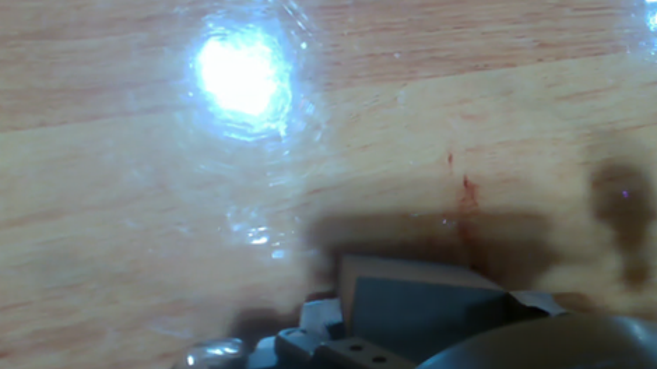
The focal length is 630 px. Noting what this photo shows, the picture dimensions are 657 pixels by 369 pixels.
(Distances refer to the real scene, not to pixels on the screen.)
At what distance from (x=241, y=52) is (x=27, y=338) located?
0.14 metres

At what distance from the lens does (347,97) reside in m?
0.24

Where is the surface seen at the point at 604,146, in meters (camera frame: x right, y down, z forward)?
(0.109, -0.015, 0.253)

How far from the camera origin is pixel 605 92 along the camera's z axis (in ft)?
0.83

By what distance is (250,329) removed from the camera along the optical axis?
0.25 m

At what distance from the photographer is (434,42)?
24.6cm

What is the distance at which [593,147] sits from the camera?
0.829ft

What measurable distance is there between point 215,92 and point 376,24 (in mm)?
67

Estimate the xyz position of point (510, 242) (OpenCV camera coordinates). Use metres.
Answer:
(0.072, 0.023, 0.252)

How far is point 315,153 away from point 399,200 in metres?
0.04

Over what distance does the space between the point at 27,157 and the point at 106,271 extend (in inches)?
2.07

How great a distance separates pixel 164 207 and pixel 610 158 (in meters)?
0.17

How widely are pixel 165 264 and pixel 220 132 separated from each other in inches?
2.17

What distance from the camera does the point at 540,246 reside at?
0.25 meters

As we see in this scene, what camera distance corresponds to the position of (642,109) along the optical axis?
253 millimetres

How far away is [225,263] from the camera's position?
0.24 meters

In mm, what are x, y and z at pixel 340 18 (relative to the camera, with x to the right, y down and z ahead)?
(5, -64, 242)

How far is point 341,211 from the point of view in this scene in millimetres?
246
